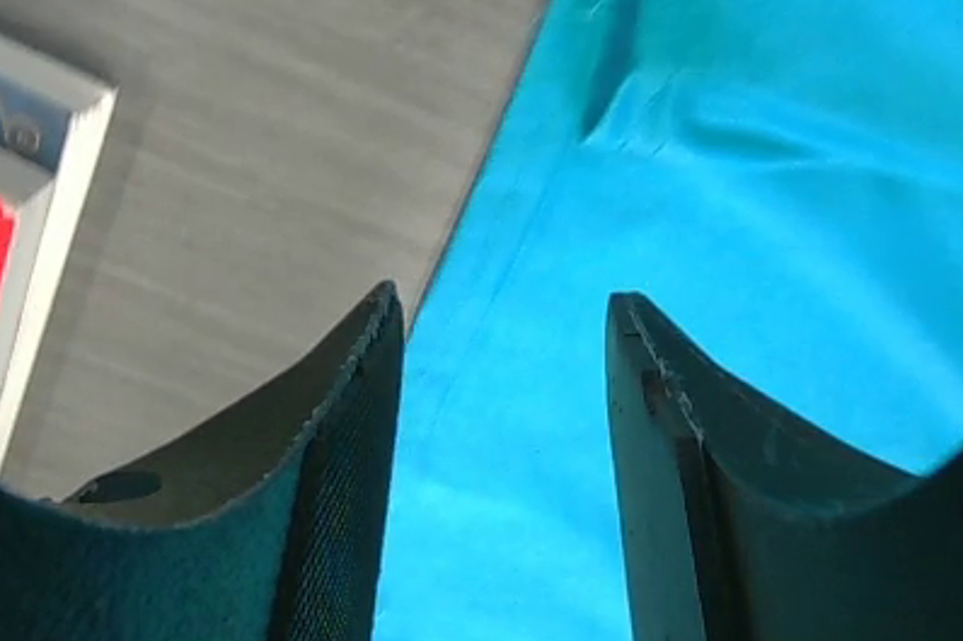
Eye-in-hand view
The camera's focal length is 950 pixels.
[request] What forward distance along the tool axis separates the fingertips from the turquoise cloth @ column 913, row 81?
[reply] 8.2 centimeters
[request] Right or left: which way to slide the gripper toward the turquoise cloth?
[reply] right
